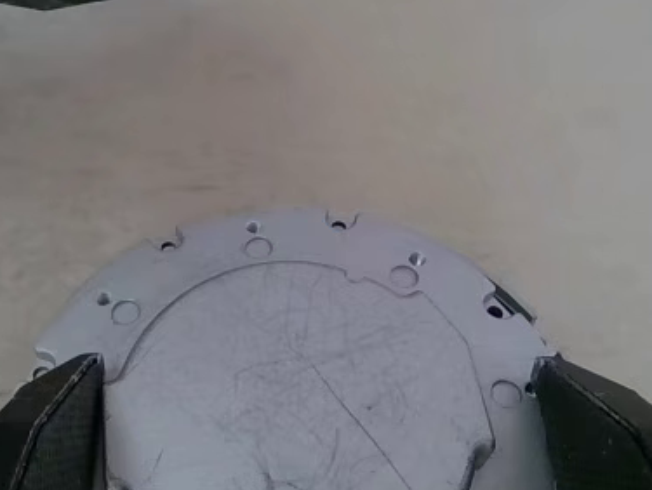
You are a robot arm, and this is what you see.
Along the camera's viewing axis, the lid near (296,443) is 9.4 cm out.
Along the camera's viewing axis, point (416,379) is 10.3 cm out.
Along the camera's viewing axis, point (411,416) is 9.8 cm out.
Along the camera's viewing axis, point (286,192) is 19.1 cm out.
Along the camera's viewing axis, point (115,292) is 11.2 cm out.
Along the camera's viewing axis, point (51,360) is 10.5 cm out.
